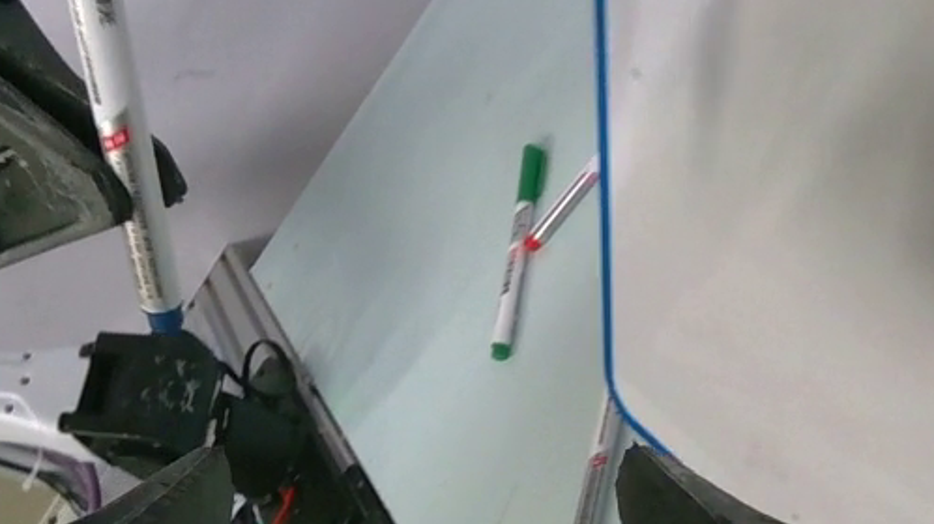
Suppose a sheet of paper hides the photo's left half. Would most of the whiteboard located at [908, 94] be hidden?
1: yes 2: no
2: no
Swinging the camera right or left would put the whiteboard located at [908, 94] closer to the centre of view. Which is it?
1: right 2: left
1: right
